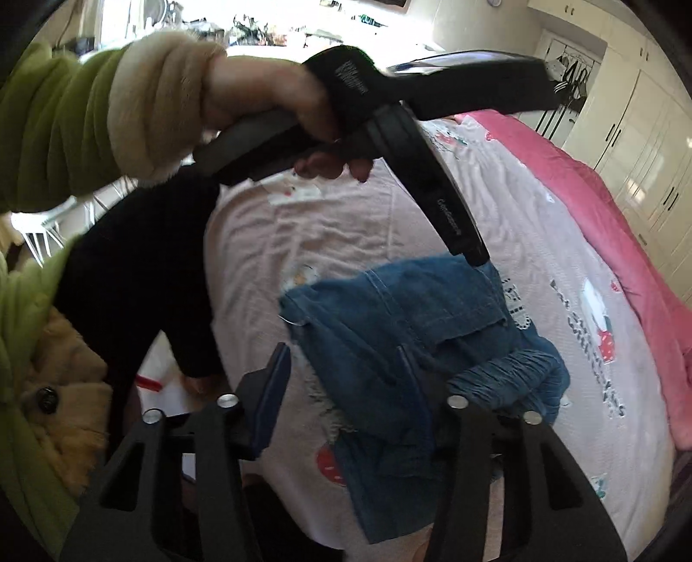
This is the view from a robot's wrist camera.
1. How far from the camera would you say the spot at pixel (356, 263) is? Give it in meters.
approx. 0.243 m
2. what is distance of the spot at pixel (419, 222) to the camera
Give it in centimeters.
approx. 30.8 cm
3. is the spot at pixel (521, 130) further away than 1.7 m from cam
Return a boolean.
false
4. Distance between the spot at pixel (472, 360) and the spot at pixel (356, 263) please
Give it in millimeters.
approx. 134 mm
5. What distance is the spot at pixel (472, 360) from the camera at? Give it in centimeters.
approx. 15.3 cm
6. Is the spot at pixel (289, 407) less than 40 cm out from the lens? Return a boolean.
true
